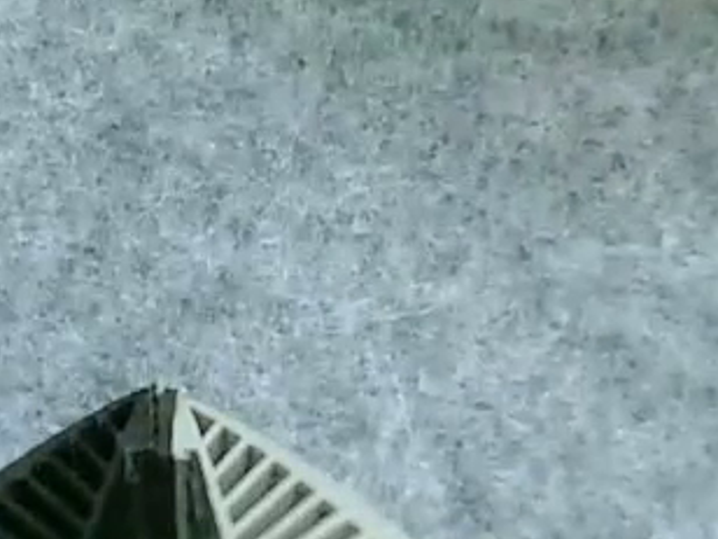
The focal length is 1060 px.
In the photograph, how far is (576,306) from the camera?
0.488 ft

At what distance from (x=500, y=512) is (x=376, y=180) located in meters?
0.045

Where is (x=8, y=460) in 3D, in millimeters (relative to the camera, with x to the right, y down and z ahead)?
(-46, 25, 134)

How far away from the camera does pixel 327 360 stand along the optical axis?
143mm

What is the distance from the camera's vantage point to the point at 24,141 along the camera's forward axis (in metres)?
0.137

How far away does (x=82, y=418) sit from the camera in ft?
0.411

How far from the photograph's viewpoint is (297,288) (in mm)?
142

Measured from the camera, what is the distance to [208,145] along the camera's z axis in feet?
0.464

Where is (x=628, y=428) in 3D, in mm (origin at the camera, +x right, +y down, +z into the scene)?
(33, 20, 141)

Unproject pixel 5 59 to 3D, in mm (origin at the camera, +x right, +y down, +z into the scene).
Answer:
(-47, -28, 137)

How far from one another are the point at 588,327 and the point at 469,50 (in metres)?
0.040

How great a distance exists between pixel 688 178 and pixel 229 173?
0.061m

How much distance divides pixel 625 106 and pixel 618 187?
12mm

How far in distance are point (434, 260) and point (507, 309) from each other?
12 millimetres

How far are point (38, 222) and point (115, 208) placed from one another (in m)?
0.010

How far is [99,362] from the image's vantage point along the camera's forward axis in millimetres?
137

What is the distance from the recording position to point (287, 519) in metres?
0.112

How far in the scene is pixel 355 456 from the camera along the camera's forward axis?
5.62 inches
